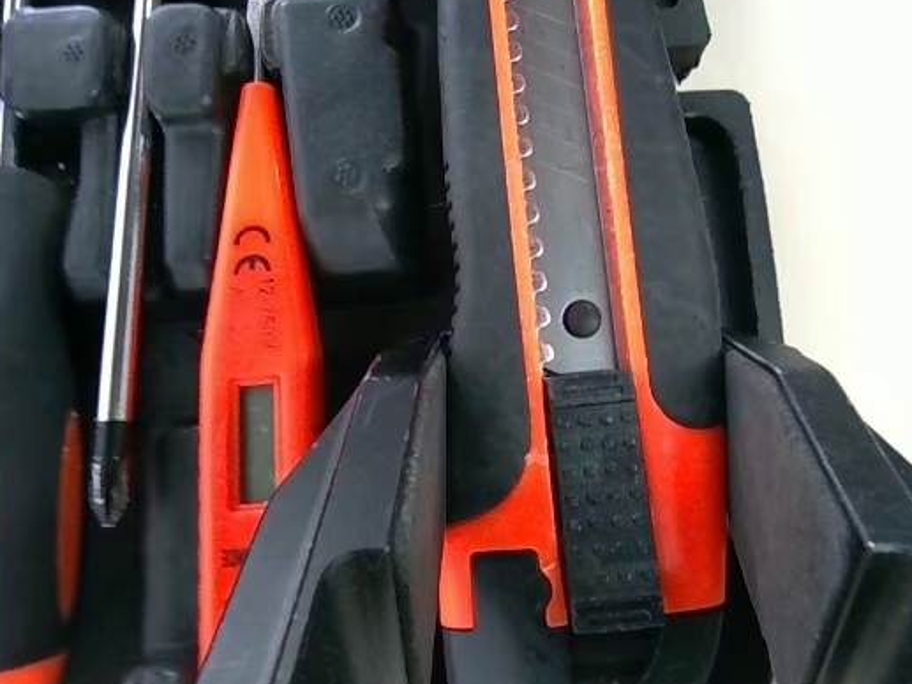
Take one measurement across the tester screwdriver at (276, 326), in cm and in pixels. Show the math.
Real size ≈ 1.6 cm
Edge pixels: (207, 326), (317, 327)
Size in pixels = sqrt((317 - 207)^2 + (327 - 326)^2) = 110 px
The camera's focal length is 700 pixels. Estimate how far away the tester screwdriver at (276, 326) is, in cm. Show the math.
Depth = focal length * real size / size in pixels = 700 * 1.6 / 110 = 10.2 cm
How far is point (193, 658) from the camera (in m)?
0.095
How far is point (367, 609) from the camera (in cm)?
6.2
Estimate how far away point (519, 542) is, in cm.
9.1
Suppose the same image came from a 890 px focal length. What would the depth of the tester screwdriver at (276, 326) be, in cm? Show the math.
Depth = focal length * real size / size in pixels = 890 * 1.6 / 110 = 12.9 cm
